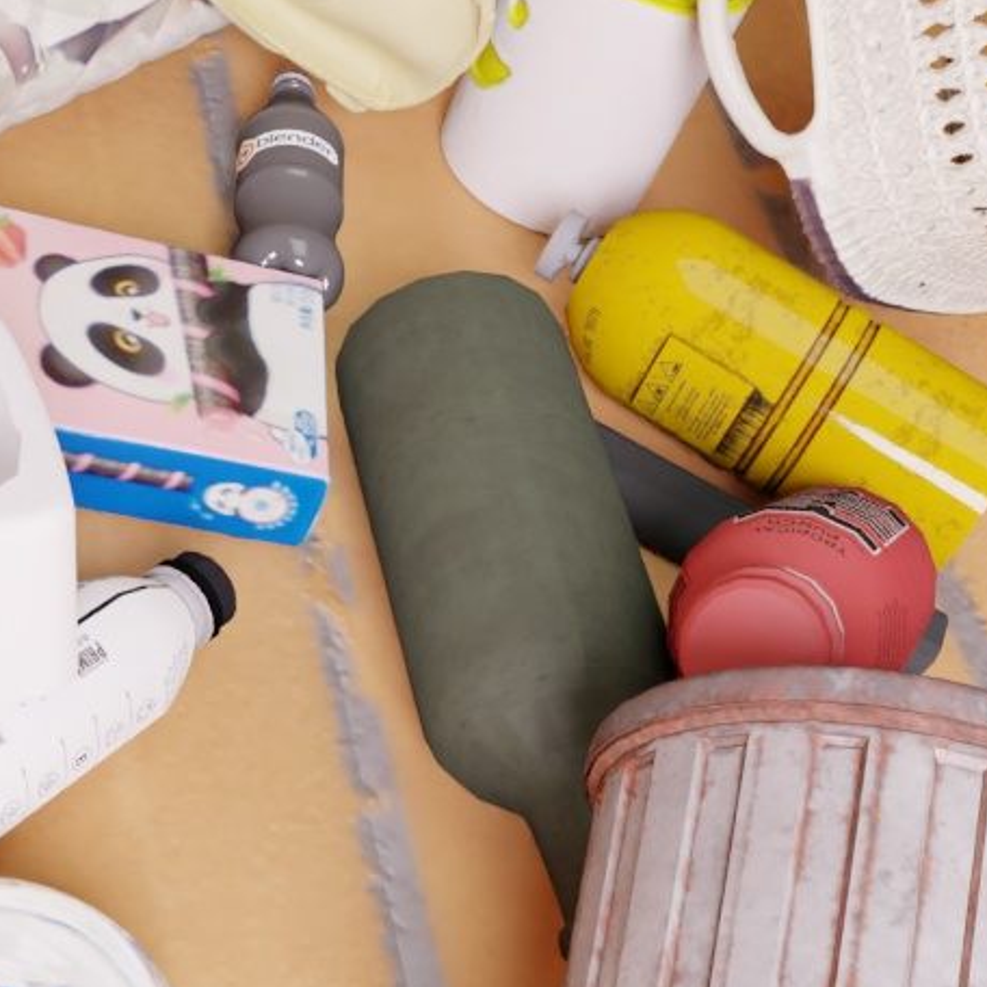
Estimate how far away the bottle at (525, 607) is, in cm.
54.9
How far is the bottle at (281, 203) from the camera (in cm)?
65.4
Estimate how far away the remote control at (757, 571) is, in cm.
64.2
